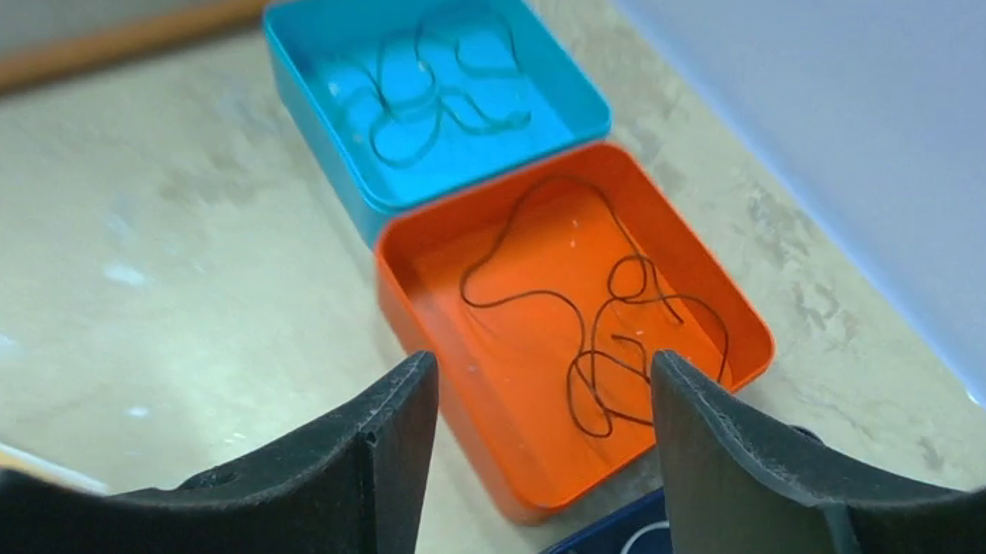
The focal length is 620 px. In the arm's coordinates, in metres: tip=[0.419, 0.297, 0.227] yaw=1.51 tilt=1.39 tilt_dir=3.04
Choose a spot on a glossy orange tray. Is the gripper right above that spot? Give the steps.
Glossy orange tray: pixel (506, 345)
Where the gripper would land: (461, 511)
Offset right in the image ≈ 0.022 m
Offset up in the image ≈ 0.102 m
Image right, in the arm's axes = (cos(yaw), sin(yaw)) = (cos(1.51), sin(1.51)) = (0.061, 0.998)
Image up, in the arm's axes = (-sin(yaw), cos(yaw)) = (-0.998, 0.061)
Move = offset right × image right + offset up × image up = 0.022 × (0.061, 0.998) + 0.102 × (-0.998, 0.061) = (-0.100, 0.028) m
Target = tip + move = (0.419, 0.297) + (-0.100, 0.028) = (0.319, 0.325) m
Distance to move = √((-0.100)² + 0.028²) = 0.104 m
Lined up (within 0.02 m)? 0.104 ≥ 0.02, so no
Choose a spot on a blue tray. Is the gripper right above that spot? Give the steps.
Blue tray: pixel (435, 93)
Where the gripper would land: (461, 511)
Offset right in the image ≈ -0.042 m
Offset up in the image ≈ 0.307 m
Image right, in the arm's axes = (cos(yaw), sin(yaw)) = (cos(1.51), sin(1.51)) = (0.061, 0.998)
Image up, in the arm's axes = (-sin(yaw), cos(yaw)) = (-0.998, 0.061)
Move = offset right × image right + offset up × image up = -0.042 × (0.061, 0.998) + 0.307 × (-0.998, 0.061) = (-0.309, -0.023) m
Target = tip + move = (0.419, 0.297) + (-0.309, -0.023) = (0.110, 0.274) m
Distance to move = √((-0.309)² + (-0.023)²) = 0.310 m
Lined up (within 0.02 m)? 0.310 ≥ 0.02, so no
